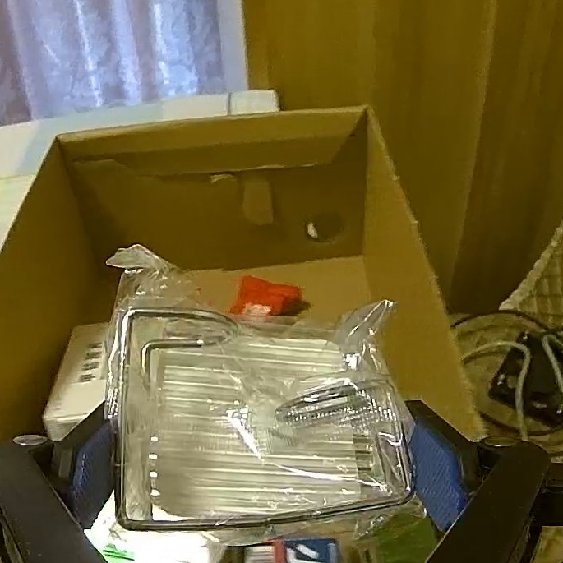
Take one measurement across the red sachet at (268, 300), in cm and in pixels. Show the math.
Actual size: about 4.9 cm
Edges: (236, 293), (304, 309)
Apparent size = sqrt((304 - 236)^2 + (309 - 293)^2) = 70 px
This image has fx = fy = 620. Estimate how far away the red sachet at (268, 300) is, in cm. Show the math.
Distance = focal length * actual size / apparent size = 620 * 4.9 / 70 = 43.4 cm
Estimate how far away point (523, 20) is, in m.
0.663
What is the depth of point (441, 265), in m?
0.932
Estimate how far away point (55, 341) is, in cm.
36.1
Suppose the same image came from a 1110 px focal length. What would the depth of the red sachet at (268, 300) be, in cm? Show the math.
Distance = focal length * actual size / apparent size = 1110 * 4.9 / 70 = 77.7 cm
